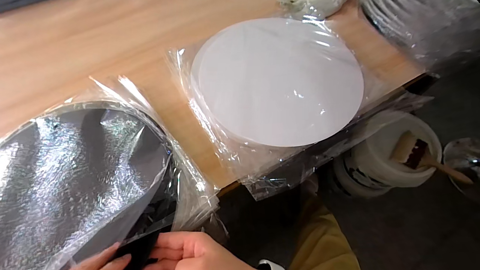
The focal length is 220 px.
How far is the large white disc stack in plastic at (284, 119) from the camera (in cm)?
42.4
